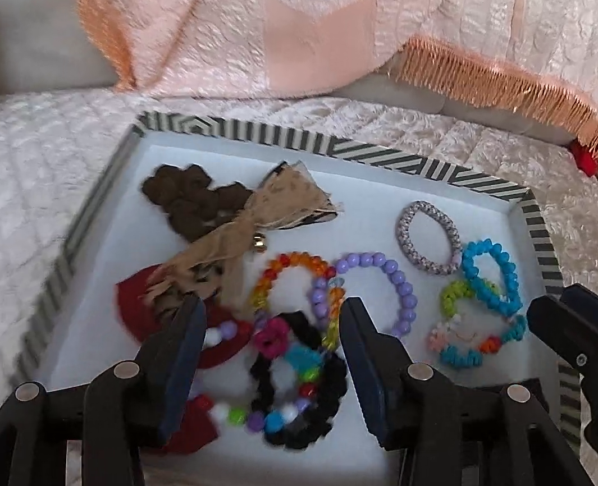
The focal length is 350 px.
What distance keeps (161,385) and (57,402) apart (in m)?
0.029

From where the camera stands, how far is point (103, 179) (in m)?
0.195

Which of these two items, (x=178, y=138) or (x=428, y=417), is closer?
(x=428, y=417)

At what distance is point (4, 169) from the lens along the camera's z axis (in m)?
0.229

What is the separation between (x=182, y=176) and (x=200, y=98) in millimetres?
145

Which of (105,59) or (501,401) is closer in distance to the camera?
(501,401)

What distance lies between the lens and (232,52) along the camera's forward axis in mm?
291

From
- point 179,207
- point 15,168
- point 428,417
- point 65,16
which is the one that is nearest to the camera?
point 428,417

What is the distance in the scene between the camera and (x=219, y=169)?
0.252 meters

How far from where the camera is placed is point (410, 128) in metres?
0.330

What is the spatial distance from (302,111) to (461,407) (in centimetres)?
30.1

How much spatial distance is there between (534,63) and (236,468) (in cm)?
43.2

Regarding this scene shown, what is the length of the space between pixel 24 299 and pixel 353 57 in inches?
12.95

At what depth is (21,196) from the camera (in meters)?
0.217

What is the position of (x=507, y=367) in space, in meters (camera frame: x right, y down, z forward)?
(0.145, 0.087, 0.198)

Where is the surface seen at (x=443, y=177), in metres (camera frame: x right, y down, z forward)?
(0.116, -0.051, 0.256)

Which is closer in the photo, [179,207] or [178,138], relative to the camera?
[179,207]

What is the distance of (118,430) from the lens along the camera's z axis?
56mm

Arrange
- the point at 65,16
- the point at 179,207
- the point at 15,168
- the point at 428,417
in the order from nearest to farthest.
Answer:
the point at 428,417, the point at 179,207, the point at 15,168, the point at 65,16

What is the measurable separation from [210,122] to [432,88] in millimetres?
226

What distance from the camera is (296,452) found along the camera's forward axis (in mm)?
158

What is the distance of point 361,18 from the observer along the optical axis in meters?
0.249

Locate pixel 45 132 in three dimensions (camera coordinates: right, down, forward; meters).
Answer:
(-0.248, -0.107, 0.261)
